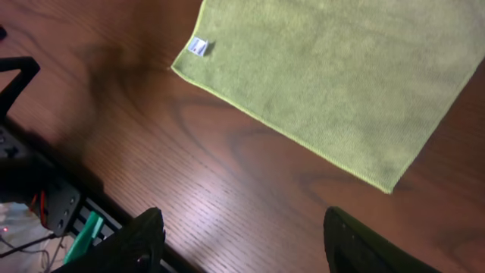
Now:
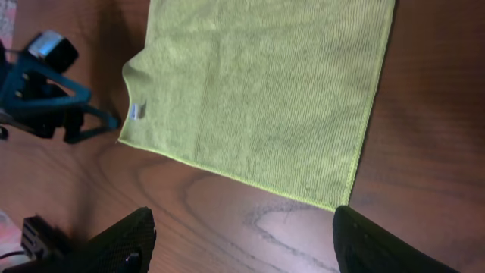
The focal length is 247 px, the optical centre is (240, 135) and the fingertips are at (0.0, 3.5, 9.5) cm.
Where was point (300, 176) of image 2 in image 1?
[365, 157]
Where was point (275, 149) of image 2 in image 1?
[350, 130]
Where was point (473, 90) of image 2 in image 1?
out of view
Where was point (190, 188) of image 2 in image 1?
[245, 138]
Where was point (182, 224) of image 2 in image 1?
[223, 166]
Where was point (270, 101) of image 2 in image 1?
[355, 92]
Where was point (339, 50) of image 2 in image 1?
[429, 75]
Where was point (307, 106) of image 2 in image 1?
[386, 107]
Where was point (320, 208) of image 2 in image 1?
[372, 184]
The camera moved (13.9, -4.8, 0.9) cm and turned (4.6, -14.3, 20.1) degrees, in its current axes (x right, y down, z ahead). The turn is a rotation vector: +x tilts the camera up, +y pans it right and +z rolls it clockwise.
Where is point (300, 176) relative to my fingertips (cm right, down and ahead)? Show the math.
In image 1: (365, 157)
Lens distortion: small
With the camera's turn undone = (365, 157) rotated by (-4.6, 14.3, -20.1) degrees = (459, 118)
Parallax in x = 459 - 300 = 159 px
Pixels from centre = 459 - 240 = 219 px
Depth = (focal length × move right - pixels from centre × move ahead) / parallax = (247 × 13.9 - 219 × 0.9) / 159 = (3433.3 - 197.1) / 159 = 3236.2 / 159 = 20.4 cm
Right of the camera = (x - centre x) × depth / focal length = (300 - 240) × 20.4 / 247 = 5.0 cm
Down from the camera = (y - centre y) × depth / focal length = (176 - 135) × 20.4 / 247 = 3.4 cm
Offset = (right, down, depth) - fingertips = (5.0, 3.4, 20.4) - (0.0, 3.5, 9.5) = (5.0, -0.1, 10.9) cm
Would closing now pinch that exact spot? no
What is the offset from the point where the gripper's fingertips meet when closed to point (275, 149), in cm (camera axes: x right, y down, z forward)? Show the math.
In image 1: (350, 130)
Lens distortion: small
With the camera's turn undone = (350, 130) rotated by (-4.6, 14.3, -20.1) degrees = (426, 95)
Parallax in x = 426 - 275 = 151 px
Pixels from centre = 426 - 240 = 186 px
Depth = (focal length × move right - pixels from centre × move ahead) / parallax = (247 × 13.9 - 186 × 0.9) / 151 = (3433.3 - 167.4) / 151 = 3265.9 / 151 = 21.6 cm
Right of the camera = (x - centre x) × depth / focal length = (275 - 240) × 21.6 / 247 = 3.1 cm
Down from the camera = (y - centre y) × depth / focal length = (149 - 135) × 21.6 / 247 = 1.2 cm
Offset = (right, down, depth) - fingertips = (3.1, 1.2, 21.6) - (0.0, 3.5, 9.5) = (3.1, -2.3, 12.1) cm
Would closing now pinch that exact spot? no
